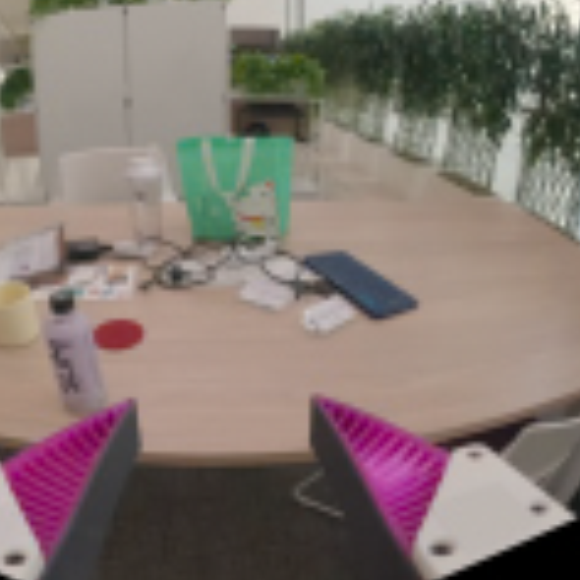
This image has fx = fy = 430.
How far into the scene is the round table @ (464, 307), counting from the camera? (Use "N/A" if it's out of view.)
Roughly 33.3 inches
